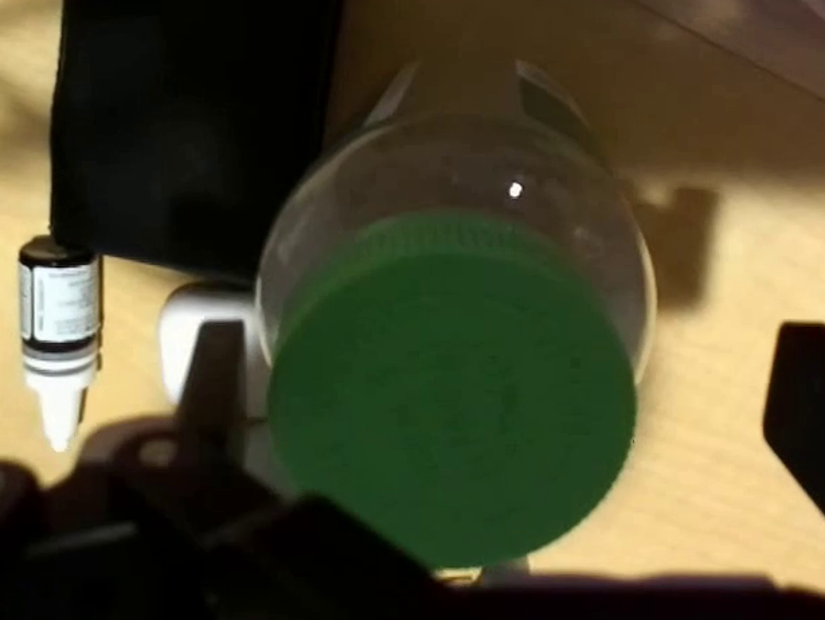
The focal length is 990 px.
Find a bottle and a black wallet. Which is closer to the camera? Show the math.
Bottle: at (58, 268), depth ≈ 32.0 cm
Black wallet: at (200, 6), depth ≈ 28.5 cm
Comparison: 28.5 < 32.0
Closer to the camera: black wallet
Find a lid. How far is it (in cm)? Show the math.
Location: (452, 379)
Edge pixels: (298, 286), (613, 479)
Size in the image = √((613 - 298)² + (479 - 286)²) = 369 px
Physical size ≈ 5.9 cm
Distance = focal length · physical size / size in the image = 990 · 5.9 / 369 = 15.8 cm
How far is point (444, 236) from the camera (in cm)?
15.4
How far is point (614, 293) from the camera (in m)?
0.176
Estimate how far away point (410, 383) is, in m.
0.157
